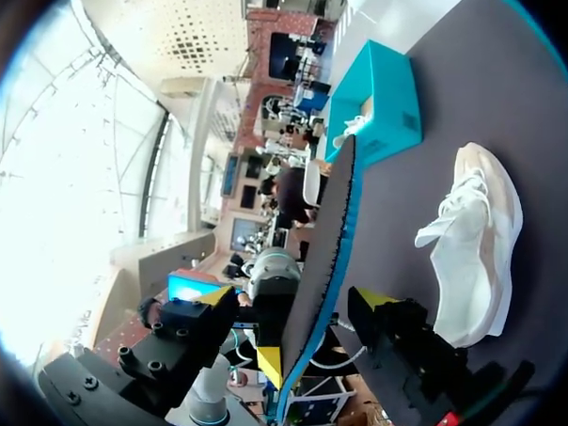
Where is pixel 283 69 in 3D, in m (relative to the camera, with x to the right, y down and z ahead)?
(-0.074, -4.696, 5.229)

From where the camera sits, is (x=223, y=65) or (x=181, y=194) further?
(x=181, y=194)

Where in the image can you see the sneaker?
[472,258]

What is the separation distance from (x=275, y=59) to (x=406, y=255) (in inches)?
268.90

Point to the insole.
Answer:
(322, 258)

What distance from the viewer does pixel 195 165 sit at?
679.4 cm

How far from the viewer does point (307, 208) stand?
1.941m

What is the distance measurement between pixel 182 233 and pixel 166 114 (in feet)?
16.901

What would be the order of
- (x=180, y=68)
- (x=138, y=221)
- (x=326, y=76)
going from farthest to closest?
1. (x=138, y=221)
2. (x=180, y=68)
3. (x=326, y=76)

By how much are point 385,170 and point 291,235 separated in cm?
214.4

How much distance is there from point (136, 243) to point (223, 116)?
18.776ft

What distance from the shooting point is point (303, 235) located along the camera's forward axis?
254.8 cm

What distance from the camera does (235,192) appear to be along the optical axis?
7.087m

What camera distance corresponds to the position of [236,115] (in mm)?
6477

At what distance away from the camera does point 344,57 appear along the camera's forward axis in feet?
10.406

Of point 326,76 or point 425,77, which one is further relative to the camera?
point 326,76

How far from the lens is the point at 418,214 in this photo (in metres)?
0.359

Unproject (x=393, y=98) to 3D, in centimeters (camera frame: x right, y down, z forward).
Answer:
(24.6, -26.4, 34.5)

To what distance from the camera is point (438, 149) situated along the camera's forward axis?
0.988 feet
